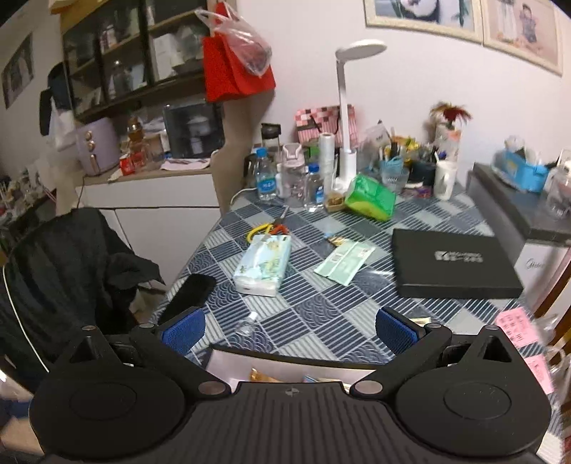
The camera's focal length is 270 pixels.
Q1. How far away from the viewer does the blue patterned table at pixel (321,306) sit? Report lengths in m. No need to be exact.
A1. Roughly 0.52 m

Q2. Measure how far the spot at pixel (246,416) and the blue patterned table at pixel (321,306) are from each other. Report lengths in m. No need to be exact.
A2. Roughly 0.49 m

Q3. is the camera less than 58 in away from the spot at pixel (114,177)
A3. Yes

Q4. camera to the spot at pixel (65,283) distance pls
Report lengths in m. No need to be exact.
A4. Roughly 0.43 m

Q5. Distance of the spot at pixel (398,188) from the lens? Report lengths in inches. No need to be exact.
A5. Roughly 34 in

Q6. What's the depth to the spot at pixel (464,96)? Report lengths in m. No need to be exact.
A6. Roughly 0.83 m

